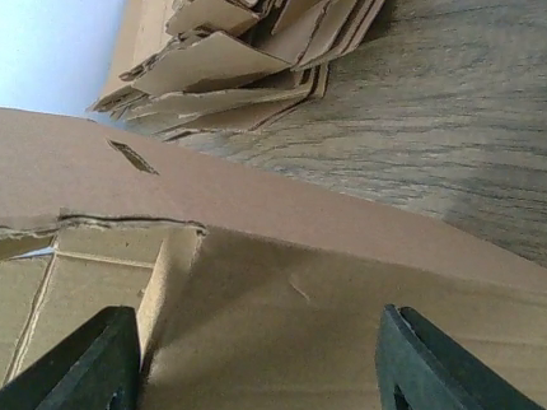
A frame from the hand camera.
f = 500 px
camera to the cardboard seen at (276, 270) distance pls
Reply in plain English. The depth is 0.10 meters.
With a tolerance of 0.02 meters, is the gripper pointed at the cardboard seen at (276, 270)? Yes.
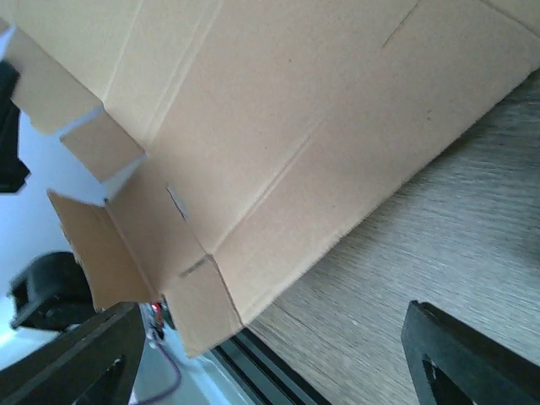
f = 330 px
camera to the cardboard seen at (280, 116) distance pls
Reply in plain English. The depth is 0.17 meters.
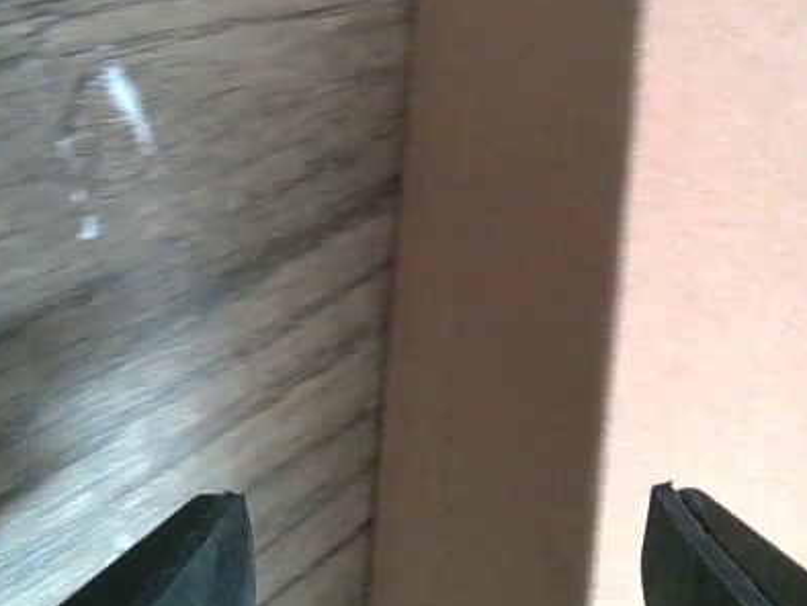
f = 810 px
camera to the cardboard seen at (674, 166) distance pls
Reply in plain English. The depth is 0.12 meters.
